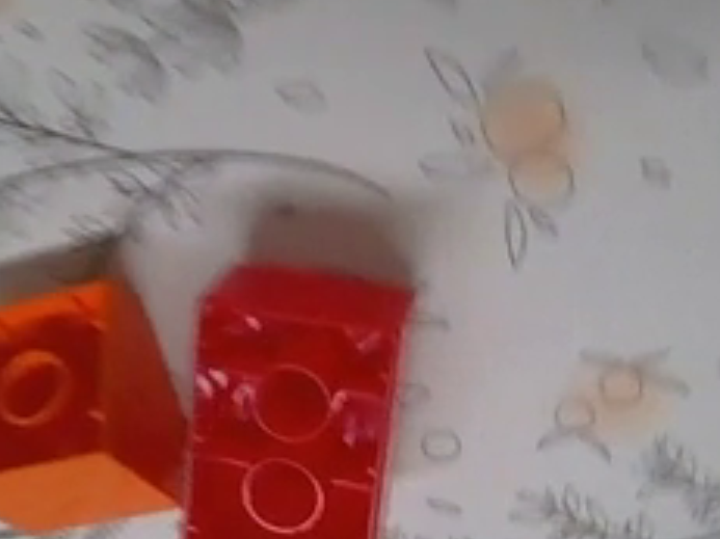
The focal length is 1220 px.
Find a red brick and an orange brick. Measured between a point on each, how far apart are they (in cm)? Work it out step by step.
Red brick: pixel (294, 428), depth ≈ 18.7 cm
Orange brick: pixel (57, 400), depth ≈ 19.6 cm
Gap in the image plane ≈ 3.8 cm
Depth gap = 19.6 − 18.7 = 0.9 cm
Distance = √(gap in the image plane² + depth gap²) = √(3.8² + 0.9²) = 3.9 cm
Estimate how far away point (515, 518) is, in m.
0.208
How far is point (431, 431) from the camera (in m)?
0.207
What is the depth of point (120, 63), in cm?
20.3
